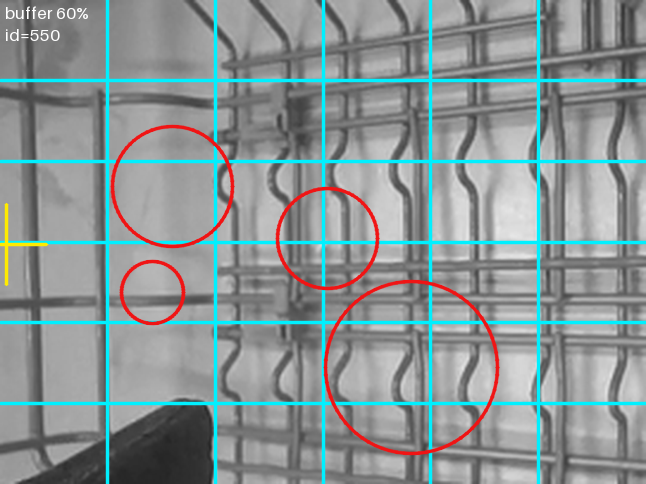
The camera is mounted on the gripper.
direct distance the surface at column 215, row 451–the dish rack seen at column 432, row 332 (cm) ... 13
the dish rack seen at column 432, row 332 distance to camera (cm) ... 36
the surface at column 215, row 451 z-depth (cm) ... 43
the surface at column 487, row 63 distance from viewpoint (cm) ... 35
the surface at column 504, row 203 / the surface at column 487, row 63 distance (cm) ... 5
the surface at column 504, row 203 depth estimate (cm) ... 34
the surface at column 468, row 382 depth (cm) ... 35
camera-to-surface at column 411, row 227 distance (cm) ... 37
